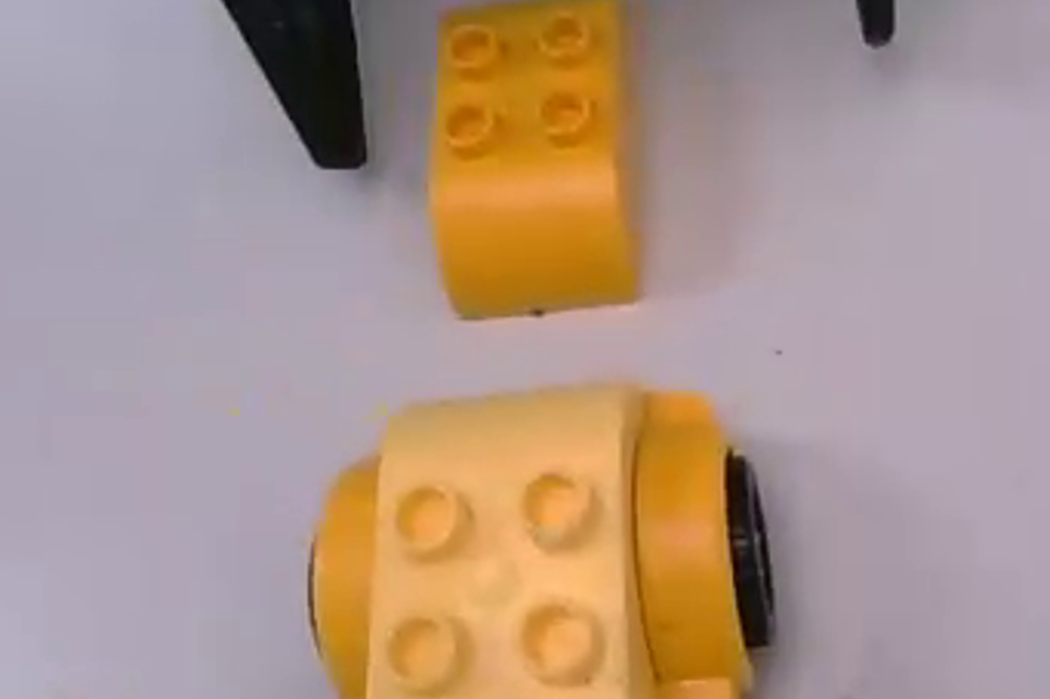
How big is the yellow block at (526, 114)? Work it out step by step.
Physical span ≈ 5.5 cm
Endpoints: (518, 3), (541, 310)
Span in the image = √((541 - 518)² + (310 - 3)²) = 308 px
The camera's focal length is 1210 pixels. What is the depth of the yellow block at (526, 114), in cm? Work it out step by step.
Distance from the camera = focal length · physical span / span in the image = 1210 · 5.5 / 308 = 21.6 cm
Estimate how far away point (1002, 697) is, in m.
0.17
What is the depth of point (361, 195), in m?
0.22
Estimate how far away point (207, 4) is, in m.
0.25
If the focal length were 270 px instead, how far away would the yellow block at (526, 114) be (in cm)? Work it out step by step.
Distance from the camera = focal length · physical span / span in the image = 270 · 5.5 / 308 = 4.8 cm
